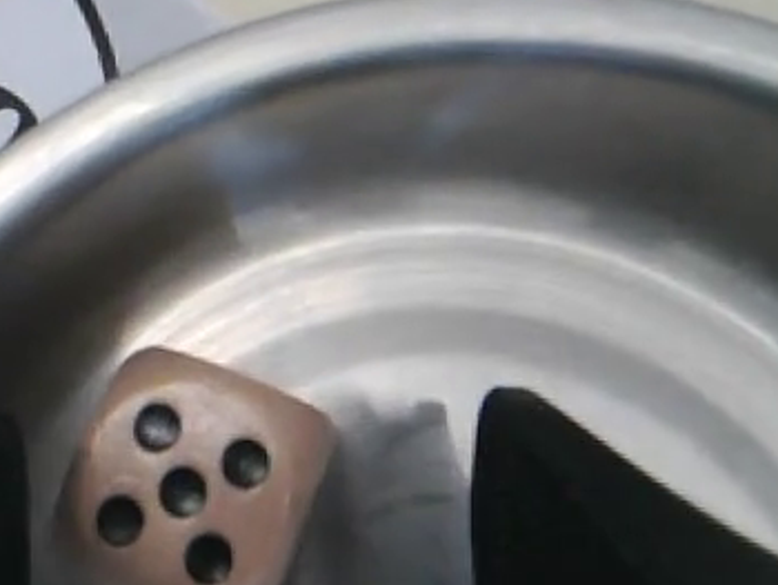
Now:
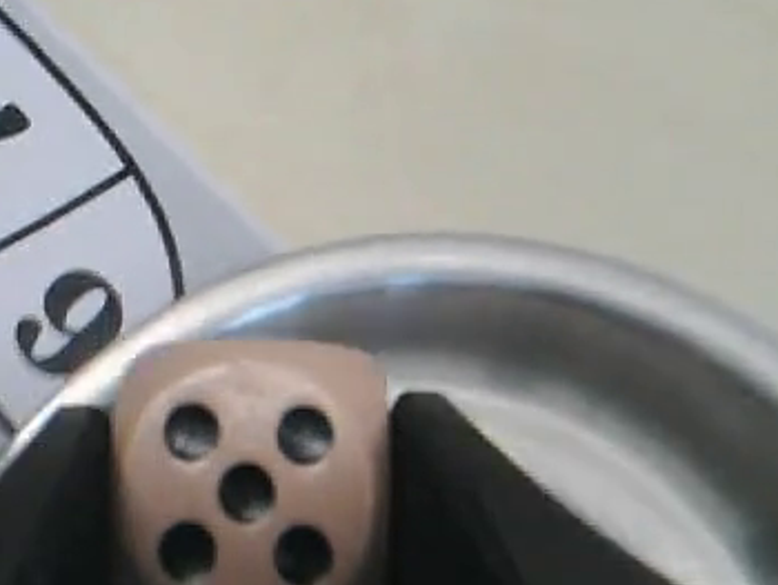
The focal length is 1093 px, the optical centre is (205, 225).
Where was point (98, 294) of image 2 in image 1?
[9, 117]
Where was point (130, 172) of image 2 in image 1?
out of view
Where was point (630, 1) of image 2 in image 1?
out of view
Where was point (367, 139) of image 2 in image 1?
out of view
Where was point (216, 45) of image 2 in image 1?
out of view
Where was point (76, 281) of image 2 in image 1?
out of view
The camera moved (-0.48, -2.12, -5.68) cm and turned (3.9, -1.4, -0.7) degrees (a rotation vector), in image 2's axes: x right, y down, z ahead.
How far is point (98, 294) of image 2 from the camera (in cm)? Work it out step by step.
In image 1: (9, 117)
Lens distortion: small
Corrected for the turn = (9, 117) rotated by (-3.9, 1.4, 0.7) degrees = (38, 190)
Disparity in y = 190 - 294 = -104 px
Pixels from centre = 190 - 225 = -35 px
Depth = (focal length * move down - pixels from centre * move ahead) / disparity = (1093 * (-2.12) - (-35) * (-5.68)) / (-104) = (-2317.16 - 198.8) / (-104) = -2515.96 / (-104) = 24.2 cm
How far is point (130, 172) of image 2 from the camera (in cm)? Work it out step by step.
In image 1: out of view, so can't triangulate
Depth by eye: about 24.3 cm
